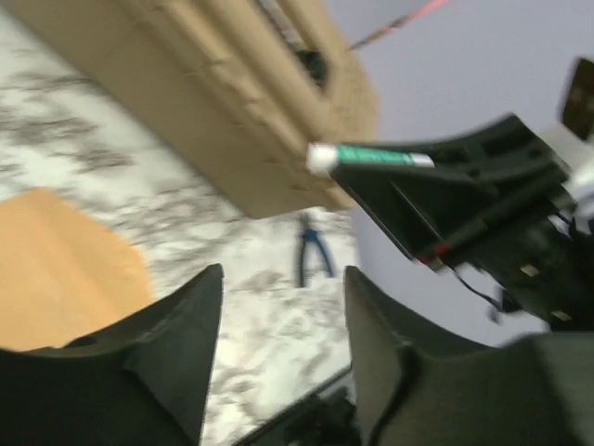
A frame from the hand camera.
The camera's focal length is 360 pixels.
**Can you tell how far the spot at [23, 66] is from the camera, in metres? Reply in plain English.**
From where the picture was taken, the spot at [23, 66] is about 0.370 m away.

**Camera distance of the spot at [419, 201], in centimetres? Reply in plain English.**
Looking through the camera, the spot at [419, 201] is about 22.5 cm away.

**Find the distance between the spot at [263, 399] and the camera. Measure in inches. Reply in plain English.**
In camera coordinates, the spot at [263, 399] has a depth of 21.5 in.

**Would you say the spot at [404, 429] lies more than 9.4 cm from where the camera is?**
No

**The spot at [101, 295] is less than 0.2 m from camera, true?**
No

